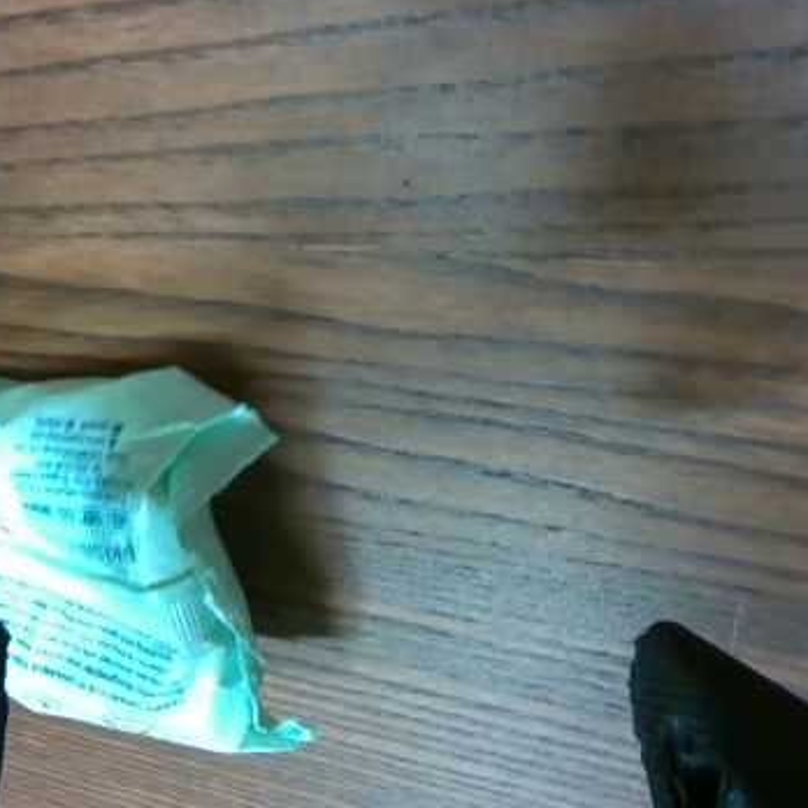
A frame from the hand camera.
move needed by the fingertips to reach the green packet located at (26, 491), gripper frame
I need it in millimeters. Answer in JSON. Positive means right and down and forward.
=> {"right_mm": -54, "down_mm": 0, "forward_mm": 39}
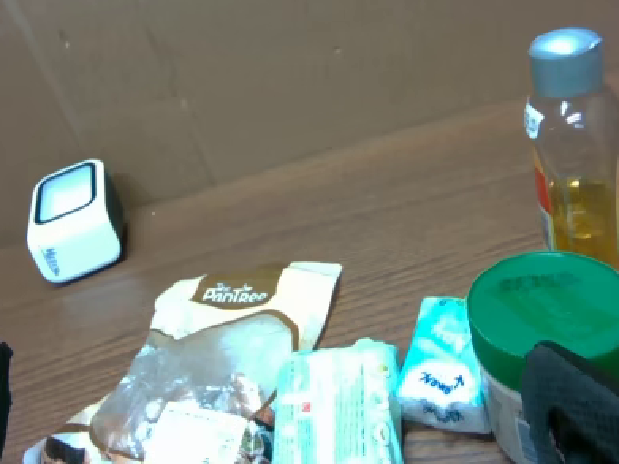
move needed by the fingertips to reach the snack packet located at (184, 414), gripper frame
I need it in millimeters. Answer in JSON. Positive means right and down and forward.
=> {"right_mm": -53, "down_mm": 171, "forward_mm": 135}
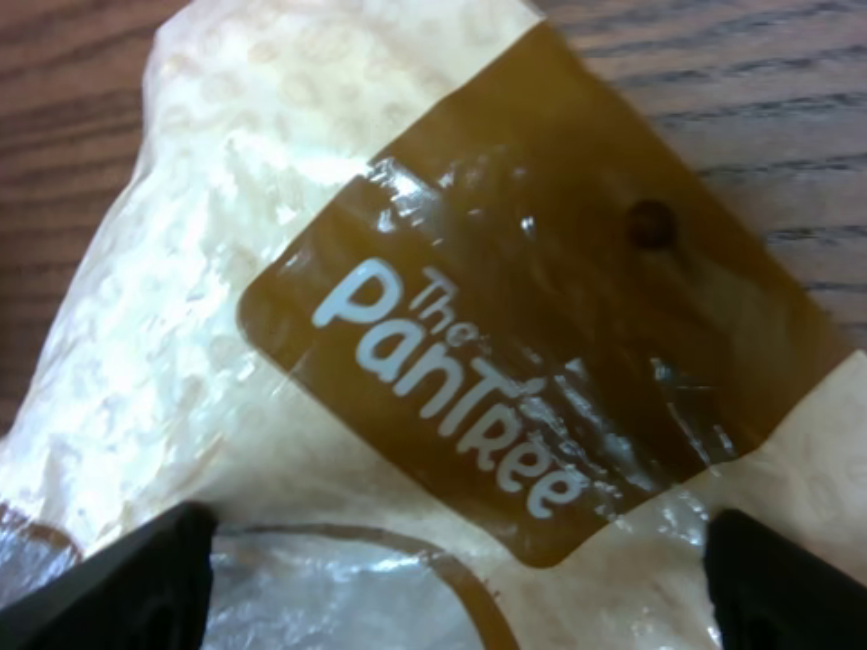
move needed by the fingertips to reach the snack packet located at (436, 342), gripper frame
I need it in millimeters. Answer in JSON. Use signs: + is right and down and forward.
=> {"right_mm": -6, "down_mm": -31, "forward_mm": 9}
